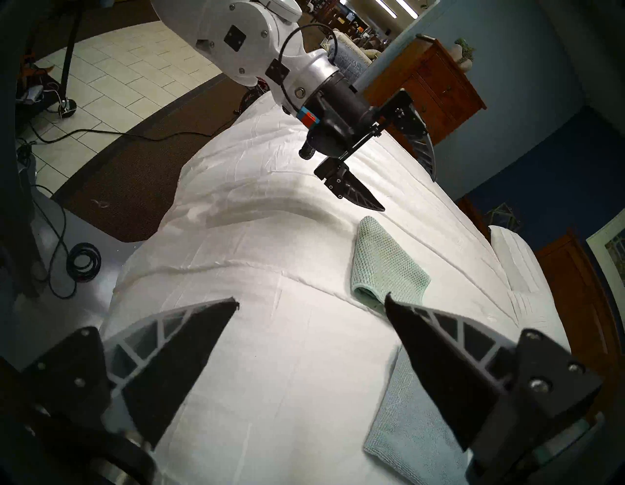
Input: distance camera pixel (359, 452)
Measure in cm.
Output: 18.4 centimeters.
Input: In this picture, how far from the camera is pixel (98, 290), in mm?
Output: 630 millimeters.
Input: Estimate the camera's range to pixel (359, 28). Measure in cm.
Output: 436.2 centimeters.
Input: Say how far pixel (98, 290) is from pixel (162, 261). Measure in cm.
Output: 50.8 centimeters.
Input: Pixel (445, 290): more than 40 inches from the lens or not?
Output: No.
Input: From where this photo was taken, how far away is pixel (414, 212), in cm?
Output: 60.2 centimeters.
